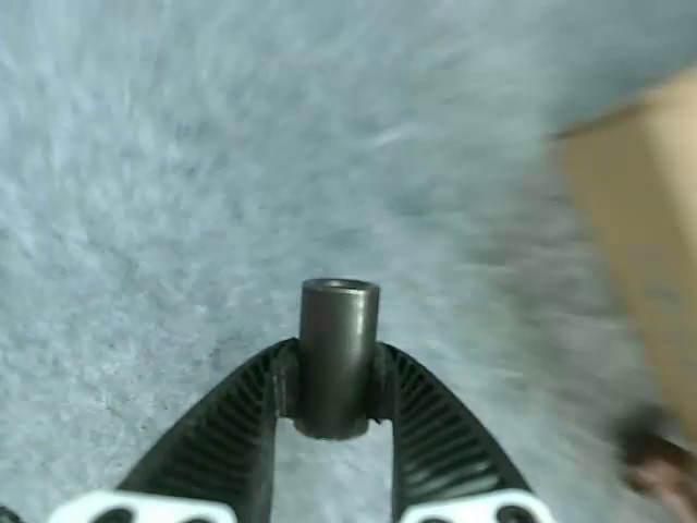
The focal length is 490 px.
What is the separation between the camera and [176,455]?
0.275ft

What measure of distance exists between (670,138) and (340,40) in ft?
0.291

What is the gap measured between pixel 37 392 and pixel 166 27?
118mm

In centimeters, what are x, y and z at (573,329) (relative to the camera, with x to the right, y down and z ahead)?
(6.5, 2.1, 15.1)

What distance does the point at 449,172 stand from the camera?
0.145 m

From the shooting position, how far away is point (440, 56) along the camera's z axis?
14.0 cm

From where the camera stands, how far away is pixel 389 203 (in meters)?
0.146

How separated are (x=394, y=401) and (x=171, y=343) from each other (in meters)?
0.082

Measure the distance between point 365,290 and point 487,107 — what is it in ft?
0.229

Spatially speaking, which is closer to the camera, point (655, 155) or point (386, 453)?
point (655, 155)

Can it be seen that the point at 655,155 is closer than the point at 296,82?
Yes

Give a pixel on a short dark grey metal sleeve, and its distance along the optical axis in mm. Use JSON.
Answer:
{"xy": [339, 327], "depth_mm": 111}

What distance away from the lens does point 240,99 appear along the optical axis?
14.2 centimetres

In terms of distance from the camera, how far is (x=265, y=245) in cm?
14.8

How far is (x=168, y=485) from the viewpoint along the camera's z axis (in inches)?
3.07

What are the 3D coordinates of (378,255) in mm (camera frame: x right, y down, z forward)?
(5, -2, 149)

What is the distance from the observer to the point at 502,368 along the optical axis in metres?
0.153
